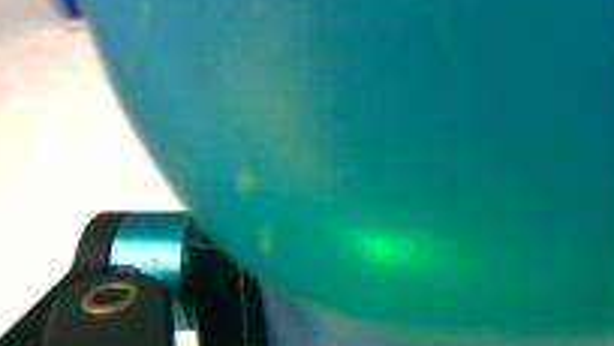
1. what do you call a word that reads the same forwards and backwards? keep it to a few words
a palindrome
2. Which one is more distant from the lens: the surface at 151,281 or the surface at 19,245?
surface at 19,245
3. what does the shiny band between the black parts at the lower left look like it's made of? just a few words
coloured metal, by the look of it
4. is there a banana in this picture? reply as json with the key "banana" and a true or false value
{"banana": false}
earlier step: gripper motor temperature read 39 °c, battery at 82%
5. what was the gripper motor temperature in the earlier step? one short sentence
the gripper motor was at 39 °c.
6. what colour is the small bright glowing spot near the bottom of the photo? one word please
green
